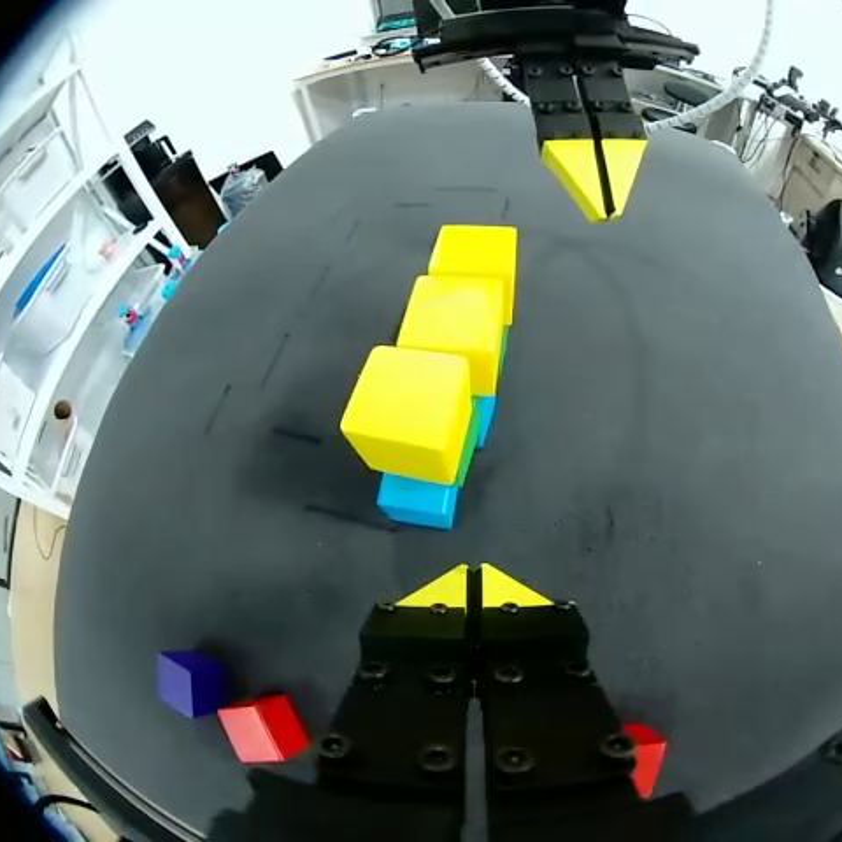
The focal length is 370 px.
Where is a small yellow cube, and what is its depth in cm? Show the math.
Location: (453, 314)
Endpoints: (400, 328), (501, 340)
Size in pixels = √((501 − 400)² + (340 − 328)²) = 102 px
Real size ≈ 3.2 cm
Depth = focal length × real size / size in pixels = 370 × 3.2 / 102 = 11.6 cm
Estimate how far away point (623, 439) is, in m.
0.184
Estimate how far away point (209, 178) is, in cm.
125.2
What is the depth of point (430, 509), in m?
0.146
